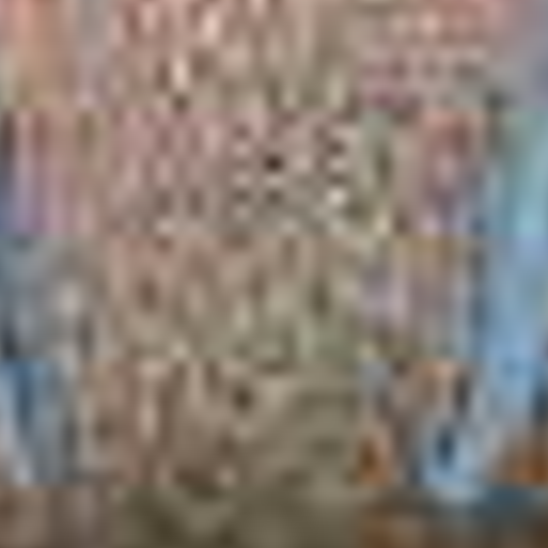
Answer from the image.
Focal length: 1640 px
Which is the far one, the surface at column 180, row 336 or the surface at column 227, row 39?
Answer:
The surface at column 227, row 39
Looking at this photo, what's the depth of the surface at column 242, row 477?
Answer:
20.9 cm
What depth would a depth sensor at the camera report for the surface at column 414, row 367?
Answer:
21.8 cm
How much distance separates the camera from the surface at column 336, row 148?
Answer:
24.4 cm
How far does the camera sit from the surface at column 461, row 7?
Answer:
26.1 cm
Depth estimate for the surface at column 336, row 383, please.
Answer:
21.7 cm
